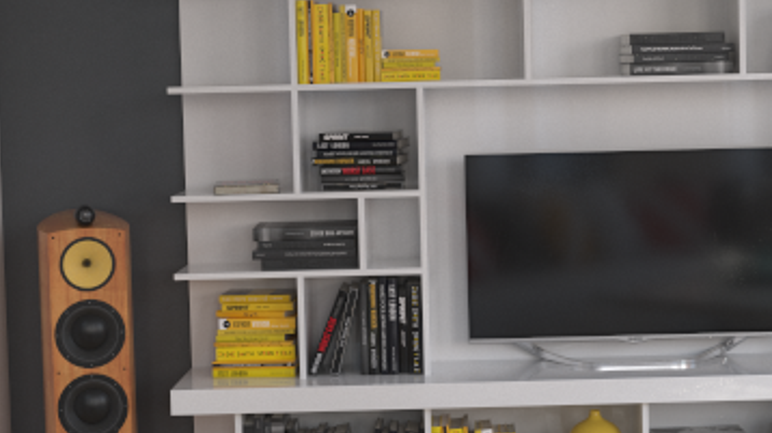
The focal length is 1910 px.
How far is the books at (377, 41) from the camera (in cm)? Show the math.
Edges: (376, 9), (378, 81)
True size ≈ 23.7 cm
Size in the image = sqrt((378 - 376)^2 + (81 - 9)^2) = 72 px
Depth = focal length * true size / size in the image = 1910 * 23.7 / 72 = 628.7 cm
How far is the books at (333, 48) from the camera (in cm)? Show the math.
Edges: (331, 5), (335, 82)
True size ≈ 25.4 cm
Size in the image = sqrt((335 - 331)^2 + (82 - 5)^2) = 77 px
Depth = focal length * true size / size in the image = 1910 * 25.4 / 77 = 630.1 cm
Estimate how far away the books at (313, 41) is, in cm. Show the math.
Edges: (312, 0), (313, 83)
True size ≈ 27.0 cm
Size in the image = sqrt((313 - 312)^2 + (83 - 0)^2) = 83 px
Depth = focal length * true size / size in the image = 1910 * 27.0 / 83 = 621.3 cm
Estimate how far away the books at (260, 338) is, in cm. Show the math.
Edges: (215, 337), (295, 338)
True size ≈ 26.3 cm
Size in the image = sqrt((295 - 215)^2 + (338 - 337)^2) = 80 px
Depth = focal length * true size / size in the image = 1910 * 26.3 / 80 = 627.9 cm
